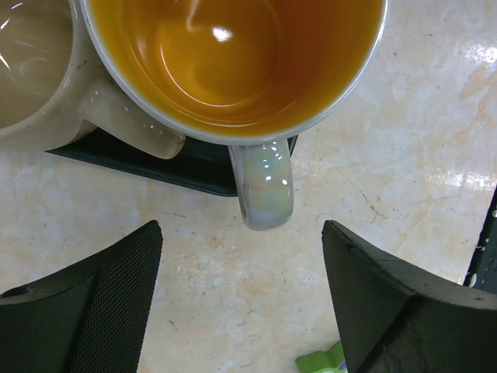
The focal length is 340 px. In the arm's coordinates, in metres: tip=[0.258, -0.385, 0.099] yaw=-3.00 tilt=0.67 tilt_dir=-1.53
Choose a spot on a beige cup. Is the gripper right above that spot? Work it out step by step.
Beige cup: at (10, 83)
Where the gripper would land: (232, 192)
Offset right in the image ≈ -0.131 m
Offset up in the image ≈ 0.069 m
Image right, in the arm's axes = (cos(yaw), sin(yaw)) = (cos(-3.00), sin(-3.00)) = (-0.990, -0.141)
Image up, in the arm's axes = (-sin(yaw), cos(yaw)) = (0.141, -0.990)
Move = offset right · image right + offset up · image up = -0.131 · (-0.990, -0.141) + 0.069 · (0.141, -0.990) = (0.139, -0.050) m
Goal = tip + move = (0.258, -0.385) + (0.139, -0.050) = (0.397, -0.435) m
Length of the move = √(0.139² + (-0.050)²) = 0.148 m
Lined up (within 0.02 m)? 0.148 ≥ 0.02, so no
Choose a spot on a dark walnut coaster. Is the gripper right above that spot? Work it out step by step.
Dark walnut coaster: at (198, 170)
Where the gripper would land: (232, 192)
Offset right in the image ≈ -0.023 m
Offset up in the image ≈ 0.015 m
Image right, in the arm's axes = (cos(yaw), sin(yaw)) = (cos(-3.00), sin(-3.00)) = (-0.990, -0.141)
Image up, in the arm's axes = (-sin(yaw), cos(yaw)) = (0.141, -0.990)
Move = offset right · image right + offset up · image up = -0.023 · (-0.990, -0.141) + 0.015 · (0.141, -0.990) = (0.025, -0.012) m
Goal = tip + move = (0.258, -0.385) + (0.025, -0.012) = (0.283, -0.397) m
Length of the move = √(0.025² + (-0.012)²) = 0.028 m
Lined up (within 0.02 m)? 0.028 ≥ 0.02, so no
